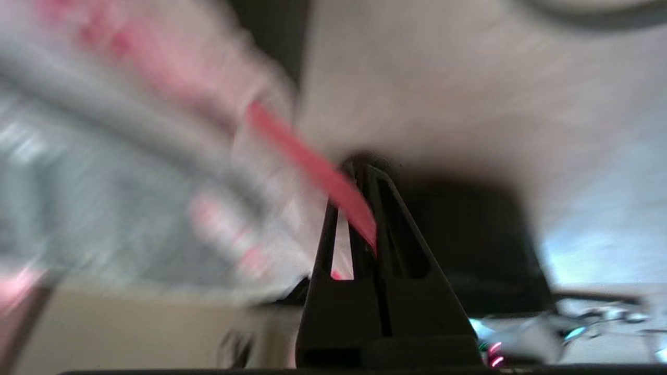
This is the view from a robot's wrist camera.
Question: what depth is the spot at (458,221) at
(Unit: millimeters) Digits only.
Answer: 506

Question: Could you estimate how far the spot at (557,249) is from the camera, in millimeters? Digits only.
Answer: 773

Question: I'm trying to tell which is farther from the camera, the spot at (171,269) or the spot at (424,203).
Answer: spot at (424,203)

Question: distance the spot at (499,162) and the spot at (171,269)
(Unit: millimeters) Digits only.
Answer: 470

